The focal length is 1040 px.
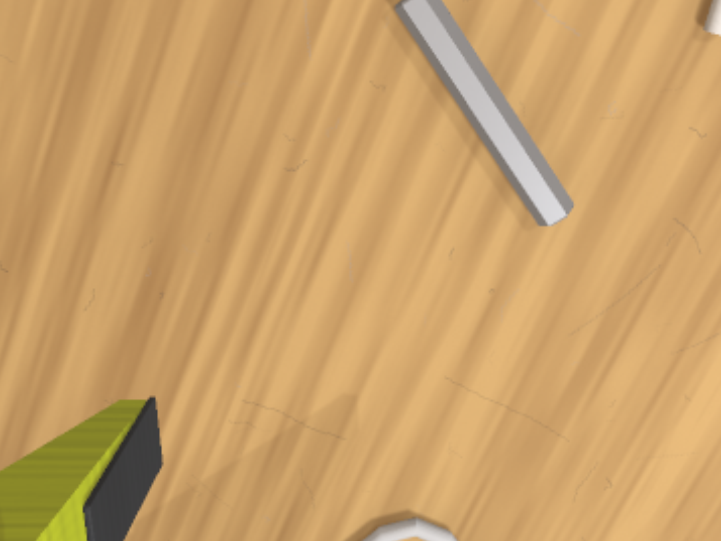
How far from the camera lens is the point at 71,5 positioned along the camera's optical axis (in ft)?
0.673

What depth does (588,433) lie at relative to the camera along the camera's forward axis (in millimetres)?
229

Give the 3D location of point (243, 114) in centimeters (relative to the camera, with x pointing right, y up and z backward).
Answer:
(-2.3, 3.2, -21.0)

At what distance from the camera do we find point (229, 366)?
0.759 ft

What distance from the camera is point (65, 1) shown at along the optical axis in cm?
20.5

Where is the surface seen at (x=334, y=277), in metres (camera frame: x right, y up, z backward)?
(-0.006, -0.001, -0.221)

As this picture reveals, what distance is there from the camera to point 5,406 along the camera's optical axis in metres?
0.240

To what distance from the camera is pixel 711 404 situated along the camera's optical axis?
224mm

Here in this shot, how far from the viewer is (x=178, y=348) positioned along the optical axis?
231 millimetres

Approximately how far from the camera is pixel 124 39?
0.207m

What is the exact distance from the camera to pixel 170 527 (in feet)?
0.816
